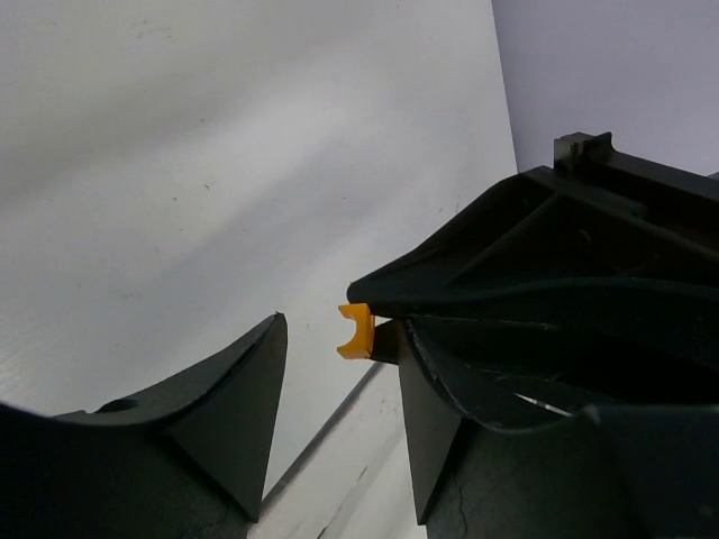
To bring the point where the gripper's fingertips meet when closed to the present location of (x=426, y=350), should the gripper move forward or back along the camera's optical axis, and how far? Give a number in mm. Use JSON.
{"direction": "back", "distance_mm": 41}

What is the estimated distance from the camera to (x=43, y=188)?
0.847ft

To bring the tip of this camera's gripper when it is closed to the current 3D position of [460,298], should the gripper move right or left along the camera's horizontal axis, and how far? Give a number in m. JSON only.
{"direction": "right", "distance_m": 0.038}

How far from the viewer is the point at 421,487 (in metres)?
0.10

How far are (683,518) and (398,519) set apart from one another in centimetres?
68.0

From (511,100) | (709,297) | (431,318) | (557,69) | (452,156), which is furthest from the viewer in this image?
(511,100)

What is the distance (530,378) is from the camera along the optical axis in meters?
0.14

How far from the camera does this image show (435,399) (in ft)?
0.27

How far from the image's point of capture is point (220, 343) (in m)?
0.36

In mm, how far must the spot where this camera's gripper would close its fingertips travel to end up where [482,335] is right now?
46

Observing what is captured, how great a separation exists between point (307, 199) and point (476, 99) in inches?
14.84

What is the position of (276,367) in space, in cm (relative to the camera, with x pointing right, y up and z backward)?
(-2.5, -2.9, -13.3)

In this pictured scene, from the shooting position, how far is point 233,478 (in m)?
0.09

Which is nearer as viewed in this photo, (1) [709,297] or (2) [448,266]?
(1) [709,297]

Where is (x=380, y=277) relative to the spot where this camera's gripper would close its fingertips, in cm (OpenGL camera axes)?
(1.4, 1.6, -1.1)

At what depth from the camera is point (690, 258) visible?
10.8 centimetres

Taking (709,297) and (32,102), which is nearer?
(709,297)

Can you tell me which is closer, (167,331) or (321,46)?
(167,331)

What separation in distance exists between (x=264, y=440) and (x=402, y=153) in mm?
456

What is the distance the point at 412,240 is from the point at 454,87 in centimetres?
22.8

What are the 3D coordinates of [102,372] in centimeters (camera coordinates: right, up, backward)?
(-17.2, -6.8, -29.4)

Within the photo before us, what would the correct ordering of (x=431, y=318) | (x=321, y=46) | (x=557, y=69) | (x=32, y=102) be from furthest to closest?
(x=557, y=69), (x=321, y=46), (x=32, y=102), (x=431, y=318)

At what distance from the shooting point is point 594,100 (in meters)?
0.69

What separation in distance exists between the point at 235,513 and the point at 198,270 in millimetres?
272

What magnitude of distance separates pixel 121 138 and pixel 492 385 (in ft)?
0.96

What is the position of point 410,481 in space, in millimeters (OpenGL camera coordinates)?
(76, -303, -634)

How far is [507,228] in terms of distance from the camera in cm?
16.4
